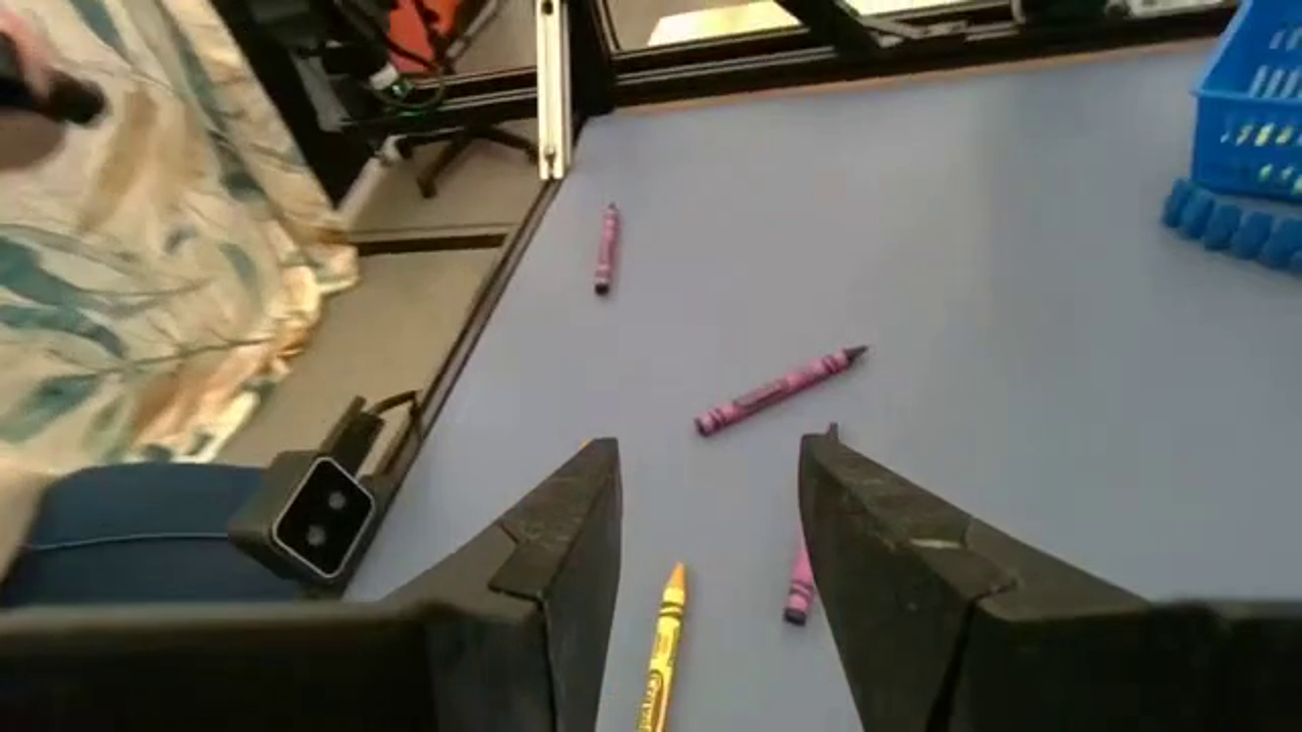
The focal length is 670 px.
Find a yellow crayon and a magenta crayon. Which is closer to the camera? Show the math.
Yellow crayon: pixel (676, 608), depth ≈ 25.8 cm
Magenta crayon: pixel (824, 367), depth ≈ 32.2 cm
Depths: 25.8 < 32.2
Closer to the camera: yellow crayon
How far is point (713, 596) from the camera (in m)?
0.264
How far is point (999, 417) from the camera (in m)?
0.287
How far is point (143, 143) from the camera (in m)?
1.382
